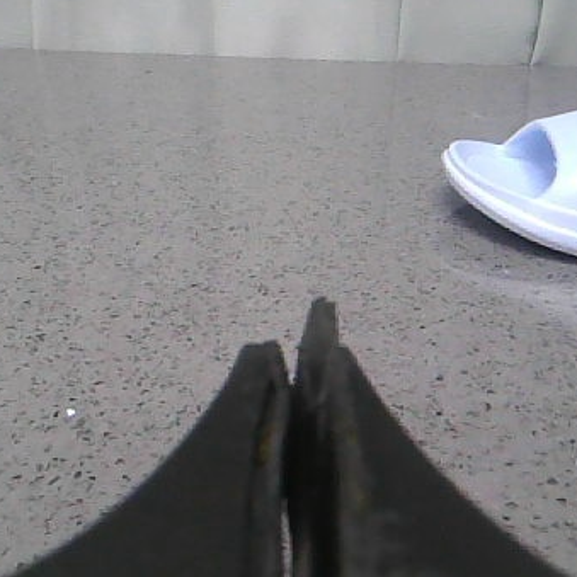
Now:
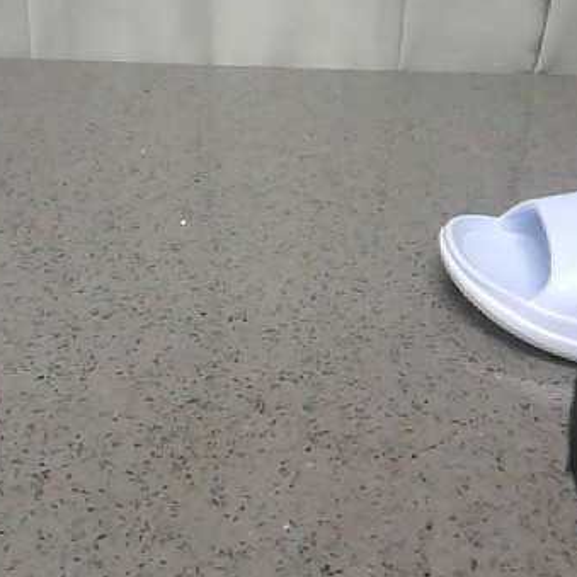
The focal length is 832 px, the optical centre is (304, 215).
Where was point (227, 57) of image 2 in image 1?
[227, 47]
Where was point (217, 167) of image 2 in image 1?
[217, 125]
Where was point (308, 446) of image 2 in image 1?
hidden
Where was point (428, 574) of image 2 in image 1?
[440, 413]
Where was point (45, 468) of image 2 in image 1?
[39, 331]
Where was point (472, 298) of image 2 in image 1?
[476, 203]
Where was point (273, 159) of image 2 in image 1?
[273, 120]
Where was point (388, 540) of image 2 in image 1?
[398, 387]
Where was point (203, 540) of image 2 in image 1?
[204, 385]
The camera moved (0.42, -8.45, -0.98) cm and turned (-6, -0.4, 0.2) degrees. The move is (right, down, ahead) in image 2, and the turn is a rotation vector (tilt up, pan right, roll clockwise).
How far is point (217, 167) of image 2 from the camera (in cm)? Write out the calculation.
In image 1: (217, 125)
Lens distortion: small
With the camera's turn undone = (217, 125) rotated by (6, 0.4, -0.2) degrees = (221, 36)
Shift in y = 36 − 167 = -131 px
Pixels from centre = 36 − 215 = -179 px
Depth = (focal length × move down − pixels from centre × move ahead) ÷ shift = (832 × (-8.45) − (-179) × (-0.98)) ÷ (-131) = (-7030.4 − 175.42) ÷ (-131) = -7205.82 ÷ (-131) = 55.0 cm
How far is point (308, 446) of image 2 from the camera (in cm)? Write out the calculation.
In image 1: hidden, so can't triangulate
Depth by eye ≈ 32.7 cm
